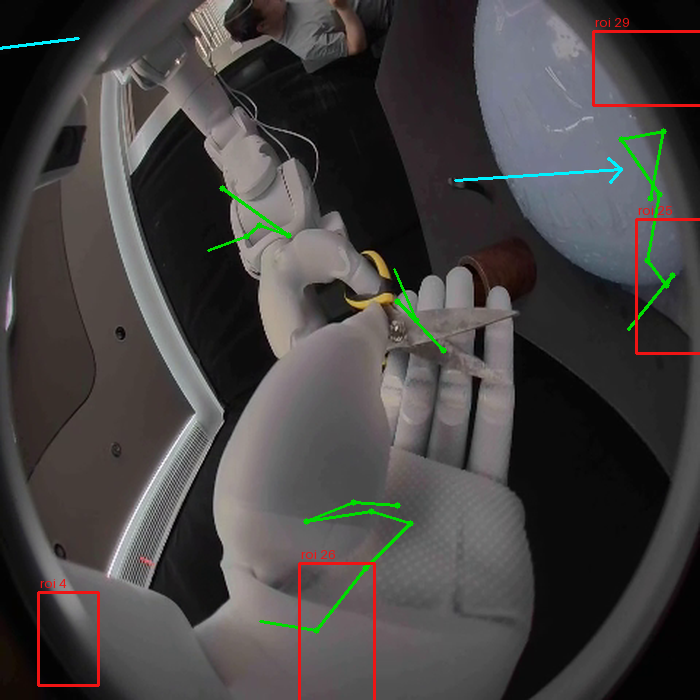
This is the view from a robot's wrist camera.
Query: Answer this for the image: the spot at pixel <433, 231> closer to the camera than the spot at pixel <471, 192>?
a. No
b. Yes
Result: a.
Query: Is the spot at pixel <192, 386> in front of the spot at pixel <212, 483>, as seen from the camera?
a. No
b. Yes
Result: a.
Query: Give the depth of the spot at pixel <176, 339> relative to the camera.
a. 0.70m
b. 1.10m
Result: b.
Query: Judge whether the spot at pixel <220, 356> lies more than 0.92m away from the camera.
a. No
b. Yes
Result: b.
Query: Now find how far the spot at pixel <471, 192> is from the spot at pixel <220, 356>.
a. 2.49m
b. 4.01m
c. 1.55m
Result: c.
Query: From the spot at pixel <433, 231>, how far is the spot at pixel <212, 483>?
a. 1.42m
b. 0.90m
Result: a.
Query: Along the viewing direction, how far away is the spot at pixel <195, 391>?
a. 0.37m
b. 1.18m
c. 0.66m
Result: b.
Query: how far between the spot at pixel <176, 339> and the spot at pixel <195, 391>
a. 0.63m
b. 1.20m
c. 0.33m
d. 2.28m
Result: c.
